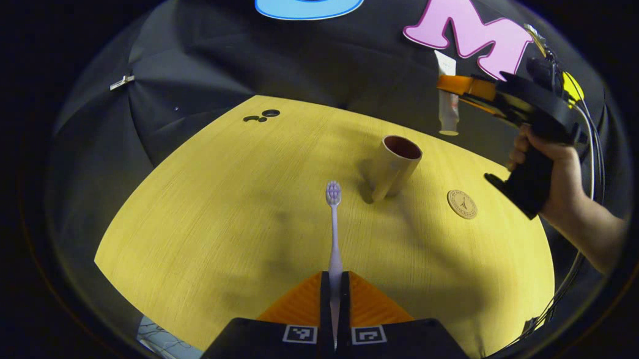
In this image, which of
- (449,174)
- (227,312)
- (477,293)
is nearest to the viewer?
(227,312)

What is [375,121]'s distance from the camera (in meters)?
0.58

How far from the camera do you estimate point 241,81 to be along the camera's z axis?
54.0 cm

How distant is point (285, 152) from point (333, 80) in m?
0.30

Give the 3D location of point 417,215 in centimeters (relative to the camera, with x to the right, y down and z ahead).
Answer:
(18.3, 7.5, 32.6)

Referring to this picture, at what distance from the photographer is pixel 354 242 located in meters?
0.27

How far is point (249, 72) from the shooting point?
1.673 ft

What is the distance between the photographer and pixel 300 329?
0.06 meters

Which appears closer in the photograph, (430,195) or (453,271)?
(453,271)

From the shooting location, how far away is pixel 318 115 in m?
0.57

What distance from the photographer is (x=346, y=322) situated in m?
0.07

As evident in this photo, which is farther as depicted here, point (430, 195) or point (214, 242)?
point (430, 195)

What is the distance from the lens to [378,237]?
284 millimetres

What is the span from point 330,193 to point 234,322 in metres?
0.14

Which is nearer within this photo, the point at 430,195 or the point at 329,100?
the point at 430,195

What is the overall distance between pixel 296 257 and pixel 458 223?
0.32m

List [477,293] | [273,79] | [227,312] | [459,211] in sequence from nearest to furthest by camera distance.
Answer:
[227,312] → [477,293] → [459,211] → [273,79]

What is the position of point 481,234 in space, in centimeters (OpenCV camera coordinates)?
(34.7, 13.0, 30.0)

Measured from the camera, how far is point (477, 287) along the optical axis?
0.21 m

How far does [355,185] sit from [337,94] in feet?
1.19

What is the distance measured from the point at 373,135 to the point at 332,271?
1.524ft

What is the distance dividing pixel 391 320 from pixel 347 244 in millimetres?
204

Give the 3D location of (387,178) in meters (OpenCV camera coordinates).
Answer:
(0.105, -0.002, 0.289)
